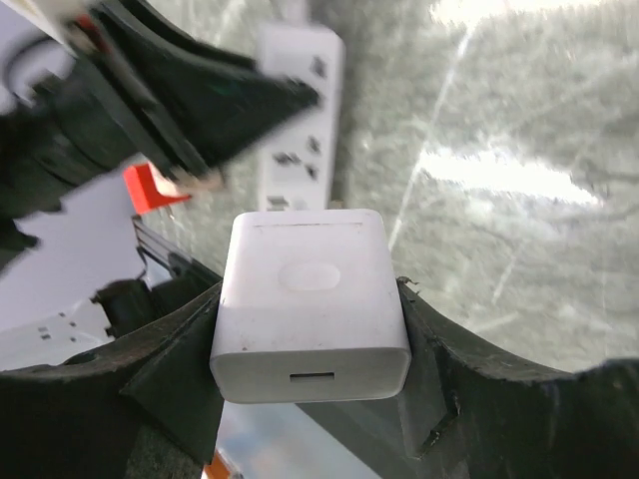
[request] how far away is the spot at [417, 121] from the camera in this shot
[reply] 0.229 metres
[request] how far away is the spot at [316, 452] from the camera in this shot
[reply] 0.483 metres
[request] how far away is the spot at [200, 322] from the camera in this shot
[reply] 0.101 metres
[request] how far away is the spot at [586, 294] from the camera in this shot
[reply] 0.189 metres
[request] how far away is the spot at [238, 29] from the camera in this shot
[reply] 0.329 metres
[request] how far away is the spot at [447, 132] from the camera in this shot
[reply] 0.216 metres
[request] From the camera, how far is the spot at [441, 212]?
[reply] 0.236 metres
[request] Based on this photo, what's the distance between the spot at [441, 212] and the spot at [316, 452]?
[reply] 0.383 metres
